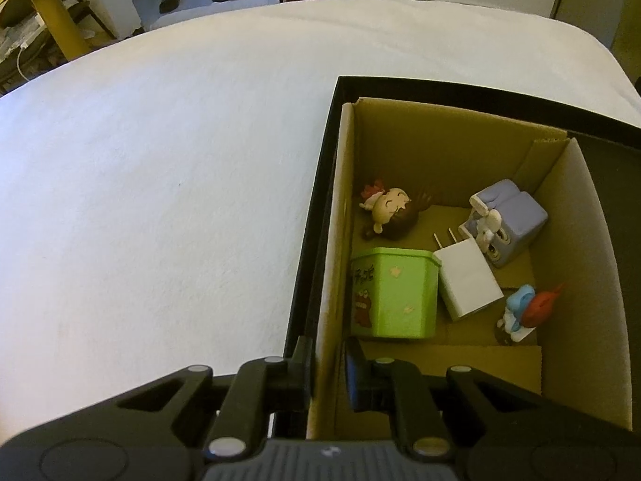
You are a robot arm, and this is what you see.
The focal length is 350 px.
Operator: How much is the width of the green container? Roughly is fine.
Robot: Something like 5 centimetres.
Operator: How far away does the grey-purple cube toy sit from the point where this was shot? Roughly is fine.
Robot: 21 centimetres.
